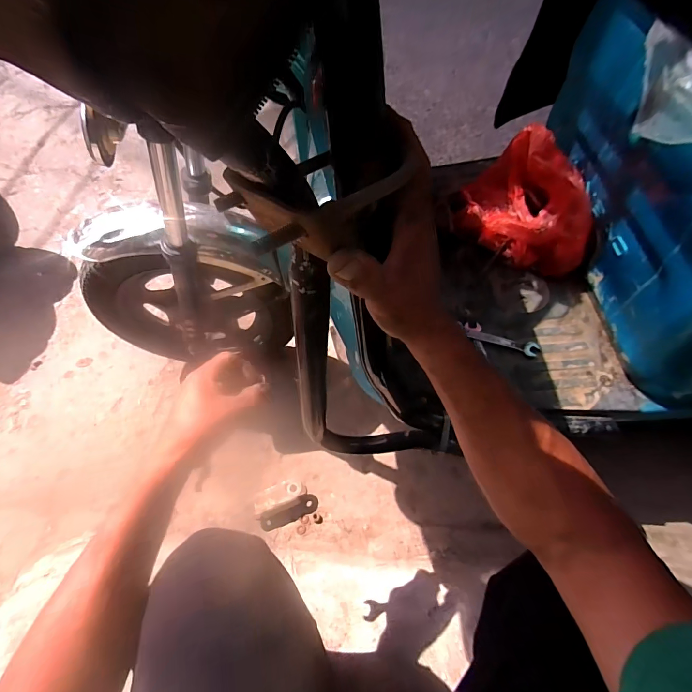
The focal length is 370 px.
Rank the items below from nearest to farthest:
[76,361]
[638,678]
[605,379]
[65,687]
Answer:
[638,678]
[65,687]
[605,379]
[76,361]

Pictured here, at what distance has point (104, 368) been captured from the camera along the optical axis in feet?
3.488

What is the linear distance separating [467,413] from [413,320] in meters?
0.098

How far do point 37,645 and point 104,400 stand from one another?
0.835m

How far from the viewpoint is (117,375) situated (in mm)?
1052

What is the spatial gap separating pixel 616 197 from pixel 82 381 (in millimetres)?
1295

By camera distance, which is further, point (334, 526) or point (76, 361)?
point (76, 361)

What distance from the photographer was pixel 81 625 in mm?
295

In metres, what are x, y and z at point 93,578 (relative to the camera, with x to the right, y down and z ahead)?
(-0.211, 0.194, 0.310)

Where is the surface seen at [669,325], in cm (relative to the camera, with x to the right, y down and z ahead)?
(44.7, -2.8, 51.5)

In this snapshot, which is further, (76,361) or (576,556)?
(76,361)

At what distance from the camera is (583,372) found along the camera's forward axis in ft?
2.014

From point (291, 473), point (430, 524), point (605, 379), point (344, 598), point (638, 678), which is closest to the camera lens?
point (638, 678)

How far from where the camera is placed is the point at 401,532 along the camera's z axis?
774mm

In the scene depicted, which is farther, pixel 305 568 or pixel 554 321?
pixel 305 568

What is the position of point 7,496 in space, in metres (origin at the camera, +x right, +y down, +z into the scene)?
(-0.796, 0.355, 0.876)

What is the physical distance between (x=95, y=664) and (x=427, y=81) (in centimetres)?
221.2

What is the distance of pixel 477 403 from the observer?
29.9 cm

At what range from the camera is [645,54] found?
0.515m

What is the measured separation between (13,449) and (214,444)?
0.552m

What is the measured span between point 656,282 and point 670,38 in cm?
30.3

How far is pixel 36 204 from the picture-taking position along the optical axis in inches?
60.82

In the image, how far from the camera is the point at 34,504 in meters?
0.860
